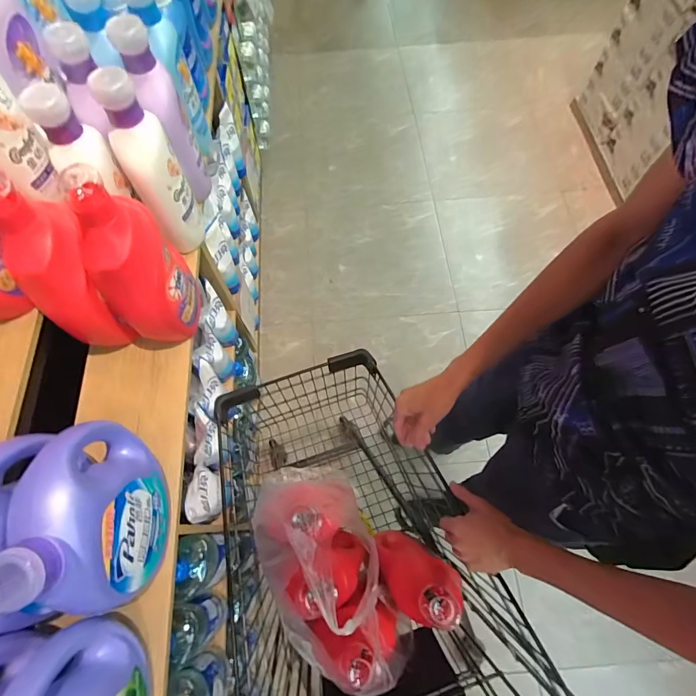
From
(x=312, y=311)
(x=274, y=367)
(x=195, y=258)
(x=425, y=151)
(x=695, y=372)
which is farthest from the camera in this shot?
(x=425, y=151)

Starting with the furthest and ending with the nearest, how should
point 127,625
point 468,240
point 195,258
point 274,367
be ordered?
point 468,240 → point 274,367 → point 195,258 → point 127,625

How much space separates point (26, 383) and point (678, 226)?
32.50 inches

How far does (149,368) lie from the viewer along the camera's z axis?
0.73 m

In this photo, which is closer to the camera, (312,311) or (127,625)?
(127,625)

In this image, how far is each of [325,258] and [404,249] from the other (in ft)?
1.14

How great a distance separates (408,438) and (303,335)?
39.92 inches

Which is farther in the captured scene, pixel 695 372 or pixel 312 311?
pixel 312 311

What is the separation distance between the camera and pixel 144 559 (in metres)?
0.52

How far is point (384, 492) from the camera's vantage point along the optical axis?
910 millimetres

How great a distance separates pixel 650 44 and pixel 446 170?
36.20 inches

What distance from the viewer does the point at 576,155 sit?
197.7 cm

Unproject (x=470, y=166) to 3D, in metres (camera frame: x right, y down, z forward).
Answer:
(0.599, -0.888, 1.951)

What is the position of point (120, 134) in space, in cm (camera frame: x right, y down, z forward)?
(-36.8, -34.2, 62.5)

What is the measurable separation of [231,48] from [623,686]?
2.31 meters

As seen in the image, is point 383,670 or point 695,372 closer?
point 695,372

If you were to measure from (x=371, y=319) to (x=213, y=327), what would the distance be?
76.5 cm

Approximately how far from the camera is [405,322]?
5.172ft

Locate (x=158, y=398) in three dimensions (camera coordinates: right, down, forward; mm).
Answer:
(-363, 97, 719)

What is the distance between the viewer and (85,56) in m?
0.66

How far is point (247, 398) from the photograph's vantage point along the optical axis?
0.74m

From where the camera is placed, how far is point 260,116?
5.597ft

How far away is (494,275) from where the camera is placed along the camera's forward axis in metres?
1.69
